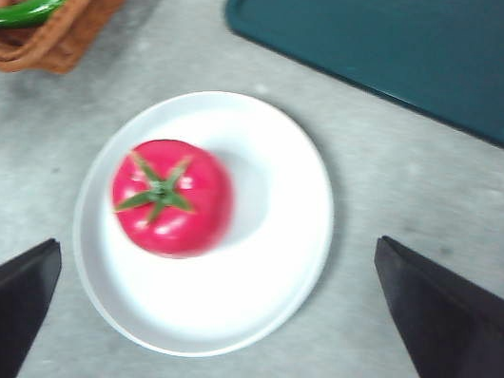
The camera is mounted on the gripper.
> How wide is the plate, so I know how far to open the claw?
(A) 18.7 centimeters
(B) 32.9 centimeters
A
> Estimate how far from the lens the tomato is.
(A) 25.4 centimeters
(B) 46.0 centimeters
A
